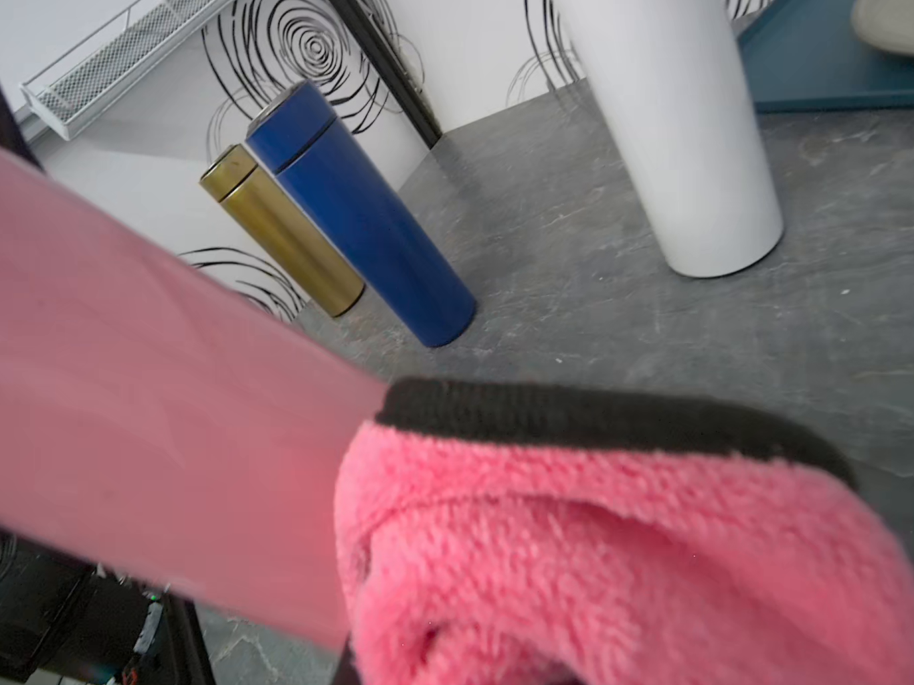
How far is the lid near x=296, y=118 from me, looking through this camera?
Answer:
Approx. 30.3 centimetres
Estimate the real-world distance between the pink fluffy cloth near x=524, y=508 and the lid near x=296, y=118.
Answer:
Approx. 30.3 centimetres
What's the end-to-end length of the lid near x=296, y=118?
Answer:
Approx. 6.1 centimetres
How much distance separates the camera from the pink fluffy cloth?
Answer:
Approx. 5.8 centimetres
